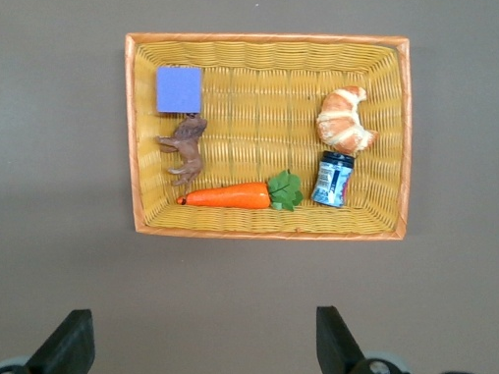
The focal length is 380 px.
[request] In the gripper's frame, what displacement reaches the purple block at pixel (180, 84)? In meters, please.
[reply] left: 0.055 m, then up: 0.141 m, then forward: 0.375 m
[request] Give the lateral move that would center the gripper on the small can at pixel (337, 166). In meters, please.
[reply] right: 0.169 m
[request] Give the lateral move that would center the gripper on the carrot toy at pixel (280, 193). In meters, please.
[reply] right: 0.088 m
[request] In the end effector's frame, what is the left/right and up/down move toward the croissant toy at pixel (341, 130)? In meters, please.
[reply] right: 0.172 m, then up: 0.080 m
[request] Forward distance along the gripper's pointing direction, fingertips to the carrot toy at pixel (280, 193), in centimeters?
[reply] about 40.6 cm
